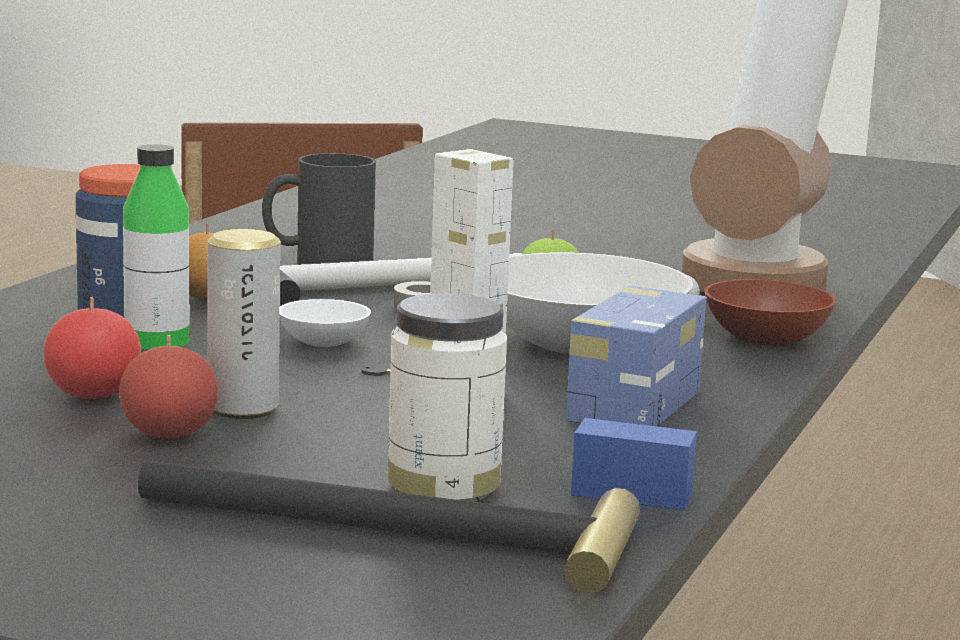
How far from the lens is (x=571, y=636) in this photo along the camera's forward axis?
1009 millimetres

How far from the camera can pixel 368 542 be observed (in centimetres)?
112.9

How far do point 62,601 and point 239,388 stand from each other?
33.6cm

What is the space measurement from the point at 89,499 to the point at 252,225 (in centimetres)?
83.8

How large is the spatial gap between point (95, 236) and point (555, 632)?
2.322 ft

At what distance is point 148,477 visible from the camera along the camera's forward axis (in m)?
1.169

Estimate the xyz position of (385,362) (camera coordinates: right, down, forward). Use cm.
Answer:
(-7.8, 3.5, 150.6)

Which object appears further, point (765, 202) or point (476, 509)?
point (765, 202)

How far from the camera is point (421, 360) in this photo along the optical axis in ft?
3.833

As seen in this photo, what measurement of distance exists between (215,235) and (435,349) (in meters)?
0.251

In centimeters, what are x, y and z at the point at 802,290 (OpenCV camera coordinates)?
(29.3, -2.7, 165.6)

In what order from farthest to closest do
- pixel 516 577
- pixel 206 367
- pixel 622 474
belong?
pixel 206 367, pixel 622 474, pixel 516 577

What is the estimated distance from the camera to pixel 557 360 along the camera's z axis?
1.531 meters

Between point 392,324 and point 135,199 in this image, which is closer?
point 135,199

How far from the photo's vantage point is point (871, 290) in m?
1.813

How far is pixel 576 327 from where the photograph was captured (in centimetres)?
135.4

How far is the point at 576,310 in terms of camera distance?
4.889ft
